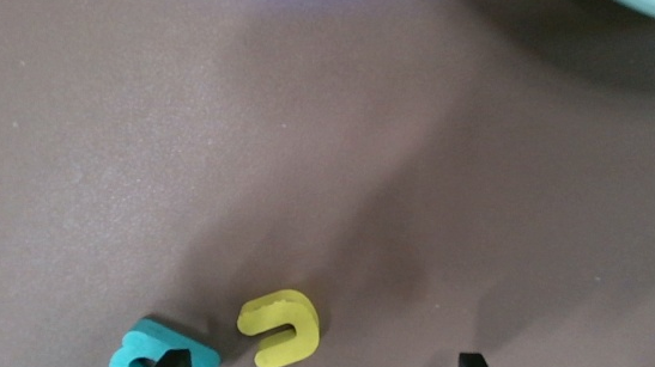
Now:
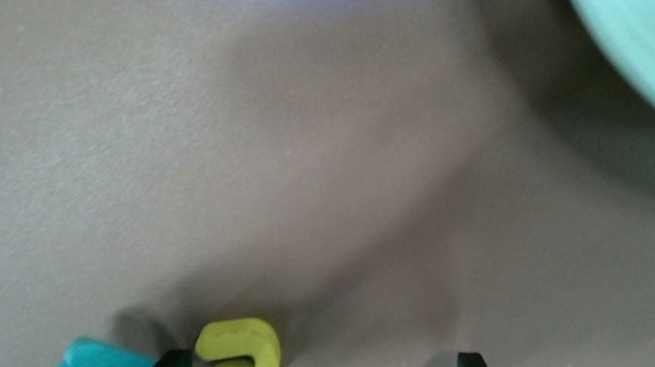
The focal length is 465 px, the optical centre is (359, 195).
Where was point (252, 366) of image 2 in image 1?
[293, 333]
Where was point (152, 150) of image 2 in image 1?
[161, 149]
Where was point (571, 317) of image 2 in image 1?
[588, 229]
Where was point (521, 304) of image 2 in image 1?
[536, 226]
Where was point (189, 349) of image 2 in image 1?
[234, 330]
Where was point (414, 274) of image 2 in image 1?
[428, 217]
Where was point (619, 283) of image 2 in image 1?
[628, 187]
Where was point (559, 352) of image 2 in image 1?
[584, 266]
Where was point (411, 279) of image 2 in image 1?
[425, 222]
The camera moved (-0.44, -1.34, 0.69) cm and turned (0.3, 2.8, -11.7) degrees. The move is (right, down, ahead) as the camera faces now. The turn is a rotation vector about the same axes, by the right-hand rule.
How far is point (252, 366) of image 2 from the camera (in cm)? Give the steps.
In image 1: (293, 333)
Lens distortion: small
Without the rotation = (293, 333) rotated by (-0.3, -2.8, 11.7) degrees = (242, 318)
Shift in y = 318 - 366 = -48 px
Pixels from centre = 318 - 195 = 123 px
Depth = (focal length * move down - pixels from centre * move ahead) / shift = (465 * (-1.34) - 123 * 0.69) / (-48) = (-623.1 - 84.87) / (-48) = -707.97 / (-48) = 14.7 cm
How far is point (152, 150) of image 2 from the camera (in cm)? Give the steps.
In image 1: (161, 149)
Lens distortion: small
Without the rotation = (161, 149) rotated by (-0.3, -2.8, 11.7) degrees = (147, 108)
Shift in y = 108 - 150 = -42 px
Pixels from centre = 108 - 195 = -87 px
Depth = (focal length * move down - pixels from centre * move ahead) / shift = (465 * (-1.34) - (-87) * 0.69) / (-42) = (-623.1 - (-60.03)) / (-42) = -563.07 / (-42) = 13.4 cm
